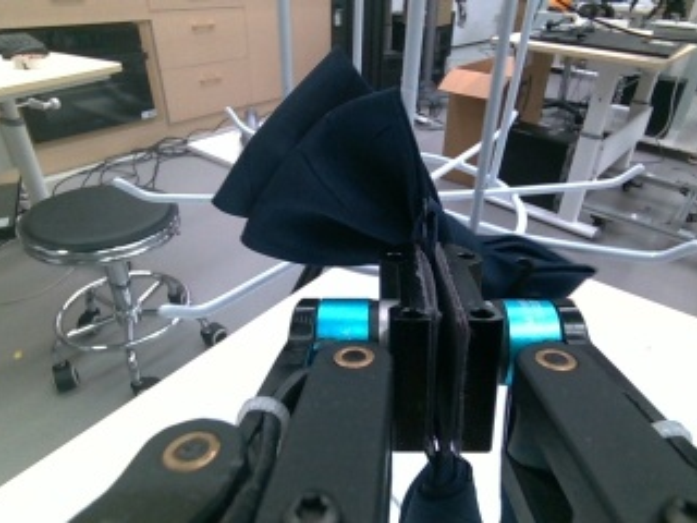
[INFO] measured depth of the dark navy cloth at (x=356, y=181): 0.13m
